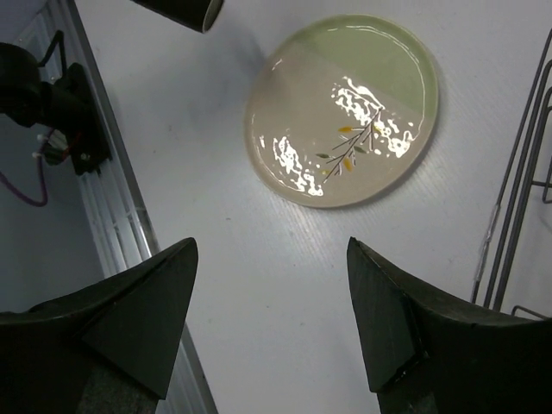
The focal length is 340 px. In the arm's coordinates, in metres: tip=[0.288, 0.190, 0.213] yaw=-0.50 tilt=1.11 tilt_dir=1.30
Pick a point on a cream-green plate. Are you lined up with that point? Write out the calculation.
Cream-green plate: pixel (343, 103)
Spot straight below the gripper: (366, 258)
Gap right in the picture ≈ -0.016 m
Gap up in the picture ≈ 0.163 m
Picture right, in the arm's axes = (cos(yaw), sin(yaw)) = (cos(-0.50), sin(-0.50)) = (0.878, -0.479)
Picture up, in the arm's axes = (-sin(yaw), cos(yaw)) = (0.479, 0.878)
Move = gap right × picture right + gap up × picture up = -0.016 × (0.878, -0.479) + 0.163 × (0.479, 0.878) = (0.064, 0.151) m
Goal = tip + move = (0.288, 0.190) + (0.064, 0.151) = (0.352, 0.341) m
Distance to move = √(0.064² + 0.151²) = 0.164 m
Lined up (within 0.02 m)? 0.164 ≥ 0.02, so no
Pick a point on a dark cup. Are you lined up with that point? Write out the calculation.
Dark cup: pixel (198, 15)
Spot straight below the gripper: (366, 258)
Gap right in the picture ≈ -0.112 m
Gap up in the picture ≈ 0.211 m
Picture right, in the arm's axes = (cos(yaw), sin(yaw)) = (cos(-0.50), sin(-0.50)) = (0.878, -0.479)
Picture up, in the arm's axes = (-sin(yaw), cos(yaw)) = (0.479, 0.878)
Move = gap right × picture right + gap up × picture up = -0.112 × (0.878, -0.479) + 0.211 × (0.479, 0.878) = (0.003, 0.239) m
Goal = tip + move = (0.288, 0.190) + (0.003, 0.239) = (0.291, 0.429) m
Distance to move = √(0.003² + 0.239²) = 0.239 m
Lined up (within 0.02 m)? 0.239 ≥ 0.02, so no
